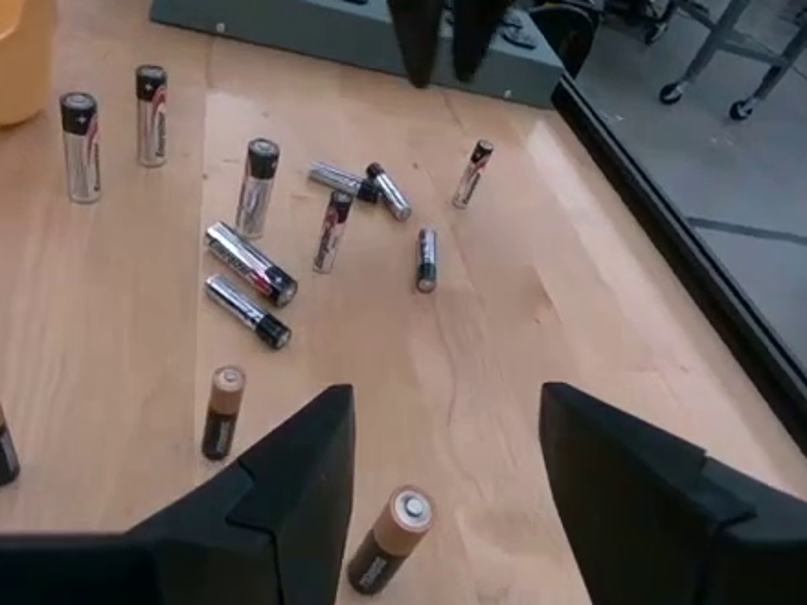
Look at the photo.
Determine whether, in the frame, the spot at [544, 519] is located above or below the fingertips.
below

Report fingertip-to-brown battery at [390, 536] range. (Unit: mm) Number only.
74

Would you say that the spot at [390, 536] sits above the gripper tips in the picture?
no

